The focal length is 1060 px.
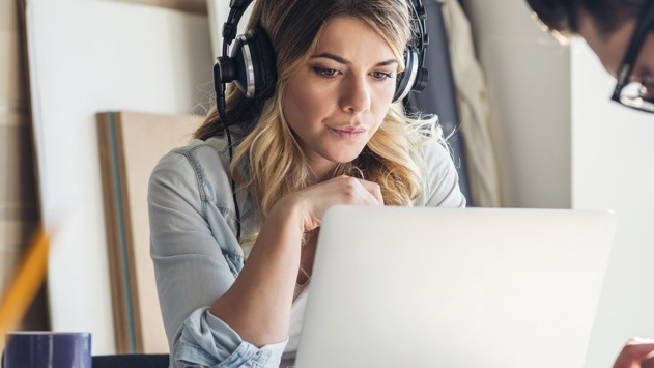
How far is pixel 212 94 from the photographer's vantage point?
82.7 inches

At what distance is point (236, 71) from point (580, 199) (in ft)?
5.18

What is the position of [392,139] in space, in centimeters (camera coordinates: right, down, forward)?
(12, -8, 192)

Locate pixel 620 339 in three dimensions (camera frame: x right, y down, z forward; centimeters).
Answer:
(85, 45, 301)

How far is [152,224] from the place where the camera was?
65.4 inches

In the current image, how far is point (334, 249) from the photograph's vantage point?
1057 millimetres

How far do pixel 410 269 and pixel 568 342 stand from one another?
221 millimetres

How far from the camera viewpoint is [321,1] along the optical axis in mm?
1755

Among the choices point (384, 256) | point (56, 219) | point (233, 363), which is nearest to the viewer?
point (384, 256)

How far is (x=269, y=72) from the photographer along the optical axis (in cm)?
176

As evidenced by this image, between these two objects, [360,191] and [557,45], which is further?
[557,45]

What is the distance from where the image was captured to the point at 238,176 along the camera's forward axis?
178 centimetres

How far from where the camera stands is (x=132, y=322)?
306 cm

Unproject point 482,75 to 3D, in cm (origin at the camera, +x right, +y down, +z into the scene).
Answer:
(50, -35, 336)

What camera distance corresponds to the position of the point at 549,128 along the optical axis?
10.4ft

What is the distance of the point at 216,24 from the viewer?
332 cm

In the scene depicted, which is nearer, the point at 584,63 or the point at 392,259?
the point at 392,259

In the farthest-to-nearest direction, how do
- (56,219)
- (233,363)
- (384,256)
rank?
(56,219) → (233,363) → (384,256)

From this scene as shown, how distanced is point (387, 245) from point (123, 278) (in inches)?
82.8

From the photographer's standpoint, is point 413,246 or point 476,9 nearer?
point 413,246

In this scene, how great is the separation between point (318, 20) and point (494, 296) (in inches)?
30.4

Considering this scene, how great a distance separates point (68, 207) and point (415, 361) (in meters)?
2.11

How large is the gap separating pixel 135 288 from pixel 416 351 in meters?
2.04
